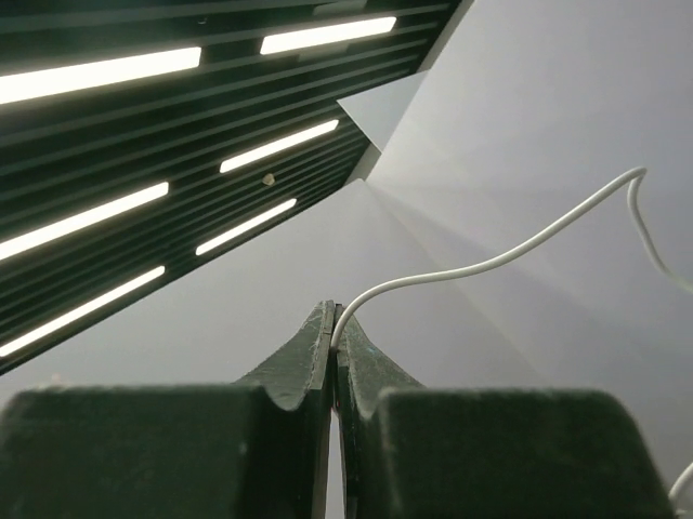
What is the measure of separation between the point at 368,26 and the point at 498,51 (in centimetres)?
237.0

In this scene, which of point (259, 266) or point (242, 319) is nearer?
point (242, 319)

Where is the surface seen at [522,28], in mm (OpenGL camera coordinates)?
(269, 343, -613)

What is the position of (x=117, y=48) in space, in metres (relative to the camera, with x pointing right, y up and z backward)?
(-0.866, 0.847, -1.648)

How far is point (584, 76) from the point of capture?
1.942ft

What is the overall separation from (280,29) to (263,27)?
128mm

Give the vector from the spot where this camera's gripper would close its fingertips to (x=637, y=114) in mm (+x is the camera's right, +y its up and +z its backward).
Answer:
(411, 223, -425)

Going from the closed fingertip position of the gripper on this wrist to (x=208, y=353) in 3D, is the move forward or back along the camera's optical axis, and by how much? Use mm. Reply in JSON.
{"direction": "forward", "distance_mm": 563}

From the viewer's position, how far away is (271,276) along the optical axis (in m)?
0.840

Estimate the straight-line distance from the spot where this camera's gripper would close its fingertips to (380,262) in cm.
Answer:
81.8

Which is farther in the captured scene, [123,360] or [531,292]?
[531,292]

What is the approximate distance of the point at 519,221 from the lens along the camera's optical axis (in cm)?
79.2

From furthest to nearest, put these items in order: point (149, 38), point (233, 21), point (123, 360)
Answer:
point (233, 21), point (149, 38), point (123, 360)

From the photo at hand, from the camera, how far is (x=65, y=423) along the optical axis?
0.032 m

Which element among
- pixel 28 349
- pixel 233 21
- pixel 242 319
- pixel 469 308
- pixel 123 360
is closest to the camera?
pixel 123 360

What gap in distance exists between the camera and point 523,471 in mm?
30

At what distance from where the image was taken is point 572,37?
57.7 cm

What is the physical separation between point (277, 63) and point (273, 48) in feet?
0.602

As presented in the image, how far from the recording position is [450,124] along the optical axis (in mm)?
780

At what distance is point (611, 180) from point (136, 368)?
2.573 feet

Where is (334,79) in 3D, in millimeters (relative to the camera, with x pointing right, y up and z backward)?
(-27, 1283, -2947)

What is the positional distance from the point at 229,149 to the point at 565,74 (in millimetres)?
2461

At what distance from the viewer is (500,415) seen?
3.3 cm

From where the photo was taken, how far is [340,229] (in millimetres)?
966

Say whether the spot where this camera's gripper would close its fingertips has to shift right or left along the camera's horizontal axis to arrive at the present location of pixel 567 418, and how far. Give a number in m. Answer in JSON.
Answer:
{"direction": "right", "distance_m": 0.019}

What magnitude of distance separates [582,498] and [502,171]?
80.0 centimetres
